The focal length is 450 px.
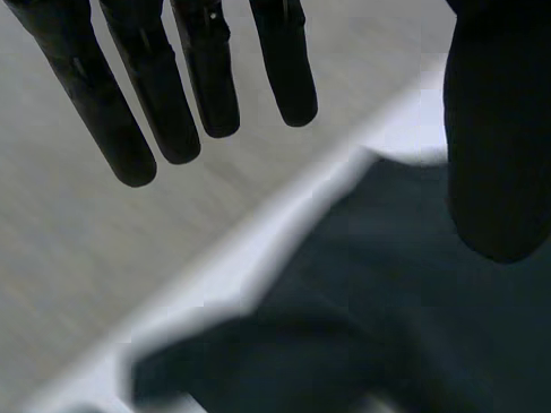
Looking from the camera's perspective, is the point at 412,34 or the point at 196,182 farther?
the point at 412,34

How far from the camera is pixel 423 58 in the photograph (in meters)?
0.885

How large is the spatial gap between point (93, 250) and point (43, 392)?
218 mm

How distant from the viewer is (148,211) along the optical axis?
68.9 cm

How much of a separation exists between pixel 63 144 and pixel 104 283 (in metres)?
0.213

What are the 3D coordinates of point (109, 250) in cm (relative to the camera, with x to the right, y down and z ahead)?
(-25.2, 6.7, 67.0)

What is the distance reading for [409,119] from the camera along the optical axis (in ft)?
2.315

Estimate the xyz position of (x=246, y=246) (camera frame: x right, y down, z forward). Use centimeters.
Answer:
(-4.3, 5.8, 64.9)

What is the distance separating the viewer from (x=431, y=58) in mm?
893

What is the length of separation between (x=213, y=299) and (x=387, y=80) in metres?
0.549

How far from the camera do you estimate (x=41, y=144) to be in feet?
2.031

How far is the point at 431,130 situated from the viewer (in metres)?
0.609

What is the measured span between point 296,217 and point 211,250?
0.586 ft

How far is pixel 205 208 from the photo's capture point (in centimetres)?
72.7

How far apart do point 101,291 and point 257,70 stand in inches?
16.94

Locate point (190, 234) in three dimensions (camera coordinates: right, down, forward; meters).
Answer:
(-0.138, 0.046, 0.720)

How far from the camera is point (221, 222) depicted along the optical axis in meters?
0.740

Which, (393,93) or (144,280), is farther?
(393,93)

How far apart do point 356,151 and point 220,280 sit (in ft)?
0.998

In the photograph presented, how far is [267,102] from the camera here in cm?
75.5
